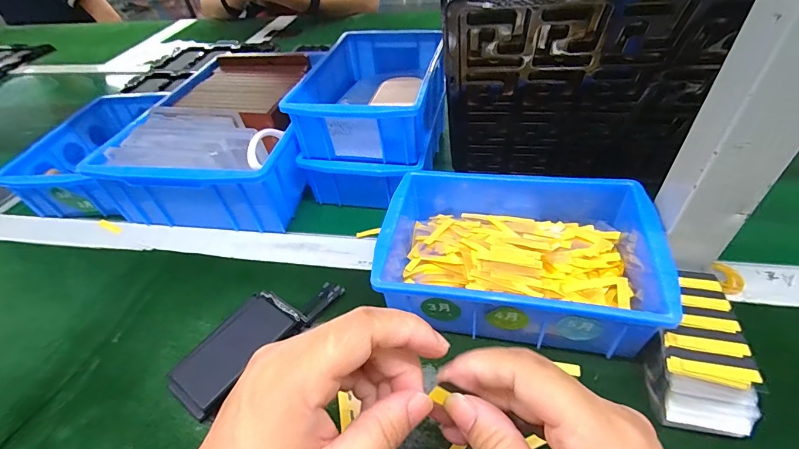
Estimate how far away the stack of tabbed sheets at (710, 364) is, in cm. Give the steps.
Edges: (703, 273), (703, 432)
Real size ≈ 10.8 cm
Size in the image = 432 − 273 = 159 px
Focal length ≈ 390 px
Depth = focal length × real size / size in the image = 390 × 10.8 / 159 = 26.5 cm
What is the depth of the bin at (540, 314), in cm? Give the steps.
Edges: (373, 257), (677, 271)
Real size ≈ 24.8 cm
Size in the image = √((677 − 373)² + (271 − 257)²) = 304 px
Depth = focal length × real size / size in the image = 390 × 24.8 / 304 = 31.8 cm
